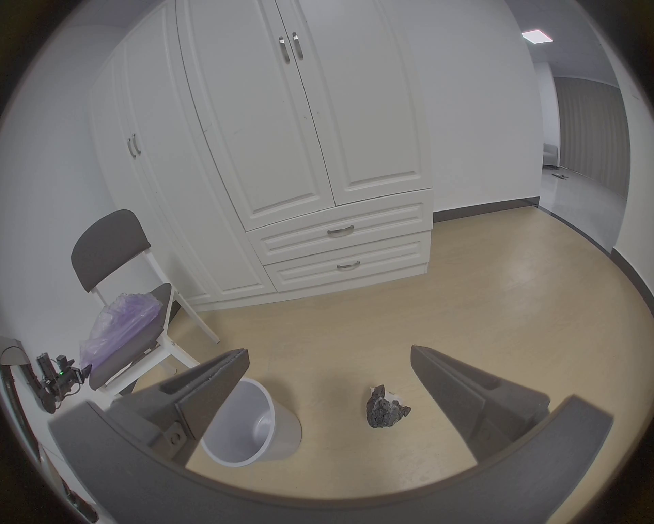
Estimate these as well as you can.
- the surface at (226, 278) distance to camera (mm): 872
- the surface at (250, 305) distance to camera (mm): 997
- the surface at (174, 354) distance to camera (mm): 368
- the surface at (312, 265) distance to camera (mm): 817
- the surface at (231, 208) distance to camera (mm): 659
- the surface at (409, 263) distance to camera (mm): 809
